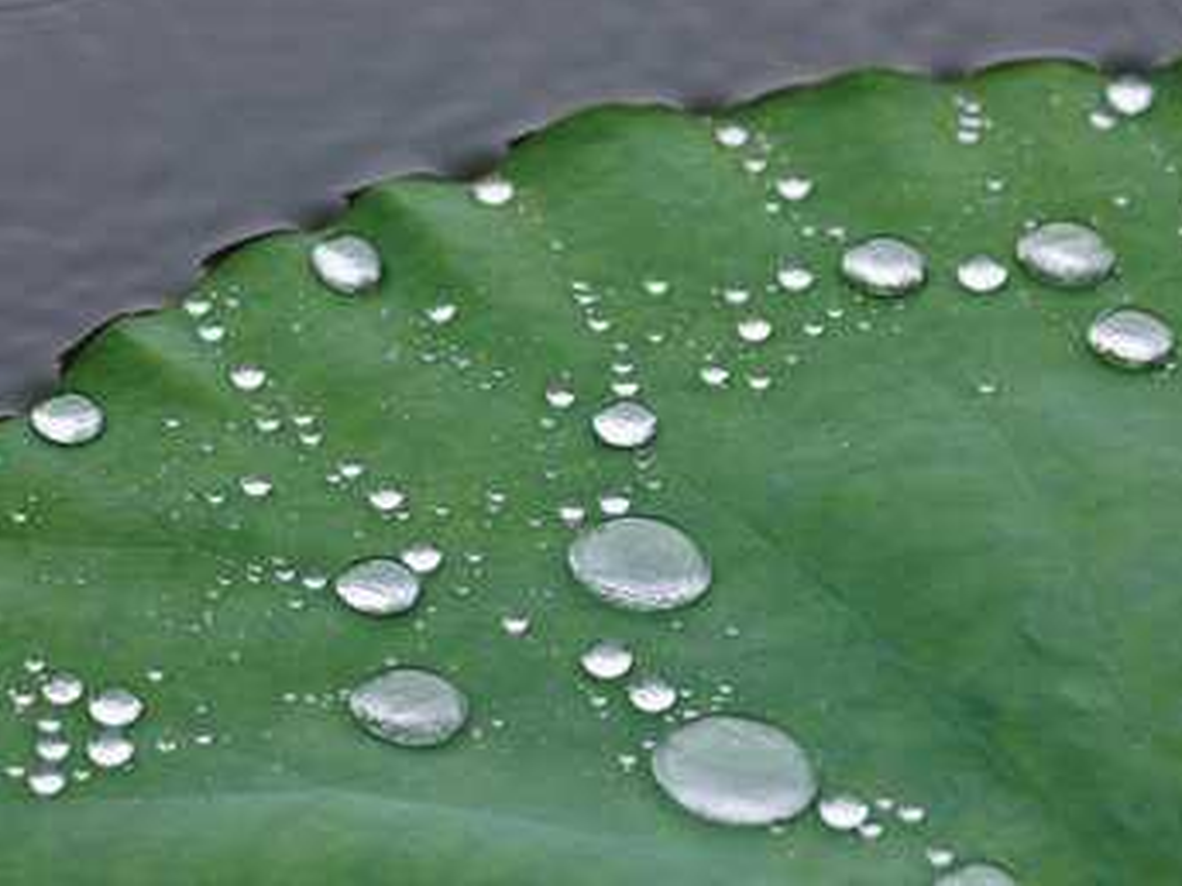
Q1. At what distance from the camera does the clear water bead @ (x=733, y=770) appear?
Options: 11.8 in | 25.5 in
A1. 11.8 in

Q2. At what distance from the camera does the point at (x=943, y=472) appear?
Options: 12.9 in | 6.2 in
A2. 12.9 in

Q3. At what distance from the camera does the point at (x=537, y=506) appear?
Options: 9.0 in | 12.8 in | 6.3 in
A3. 12.8 in

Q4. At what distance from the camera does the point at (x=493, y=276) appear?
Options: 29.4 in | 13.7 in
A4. 13.7 in

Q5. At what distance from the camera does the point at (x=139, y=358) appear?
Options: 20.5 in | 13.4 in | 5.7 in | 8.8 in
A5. 13.4 in

